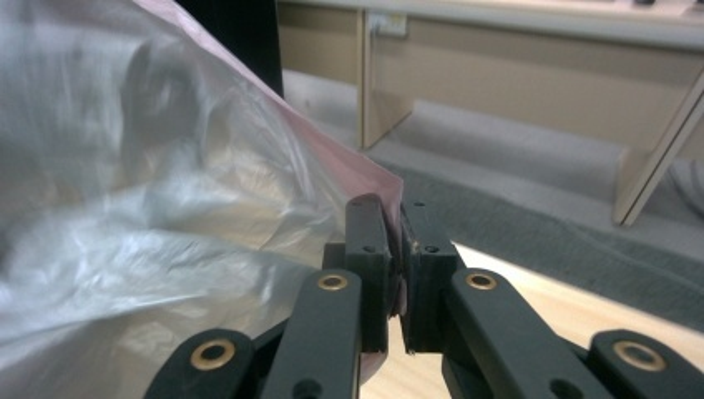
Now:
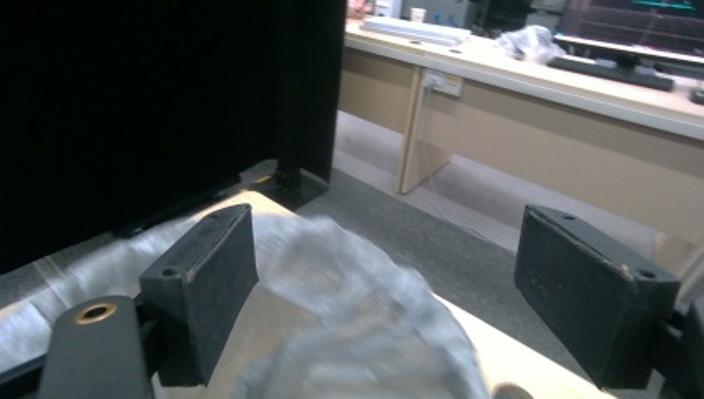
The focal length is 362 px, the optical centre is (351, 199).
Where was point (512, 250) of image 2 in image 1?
[480, 188]
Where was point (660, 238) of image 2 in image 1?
[623, 155]
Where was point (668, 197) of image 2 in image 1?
[621, 108]
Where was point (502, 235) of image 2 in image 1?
[469, 175]
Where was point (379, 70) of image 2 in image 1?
[322, 21]
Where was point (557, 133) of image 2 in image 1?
[507, 59]
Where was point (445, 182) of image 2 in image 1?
[409, 131]
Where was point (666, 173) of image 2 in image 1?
[617, 84]
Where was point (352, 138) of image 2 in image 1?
[312, 102]
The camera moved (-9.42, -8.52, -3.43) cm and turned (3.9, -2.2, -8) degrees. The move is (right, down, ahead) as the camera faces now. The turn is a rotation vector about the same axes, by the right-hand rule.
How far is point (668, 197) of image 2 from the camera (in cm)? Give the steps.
In image 1: (621, 108)
Lens distortion: small
With the camera's turn undone = (621, 108) rotated by (-3.9, 2.2, 8) degrees = (649, 171)
Parallax in y = 171 - 197 = -26 px
Pixels from centre = 171 - 199 = -28 px
Depth = (focal length × move down - pixels from centre × move ahead) / parallax = (362 × (-8.52) - (-28) × (-3.43)) / (-26) = (-3084.24 - 96.04) / (-26) = -3180.28 / (-26) = 122.3 cm
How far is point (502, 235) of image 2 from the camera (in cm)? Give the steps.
In image 1: (469, 175)
Lens distortion: small
With the camera's turn undone = (469, 175) rotated by (-3.9, 2.2, 8) degrees = (485, 217)
Parallax in y = 217 - 235 = -18 px
Pixels from centre = 217 - 199 = 18 px
Depth = (focal length × move down - pixels from centre × move ahead) / parallax = (362 × (-8.52) - 18 × (-3.43)) / (-18) = (-3084.24 - (-61.74)) / (-18) = -3022.5 / (-18) = 167.9 cm
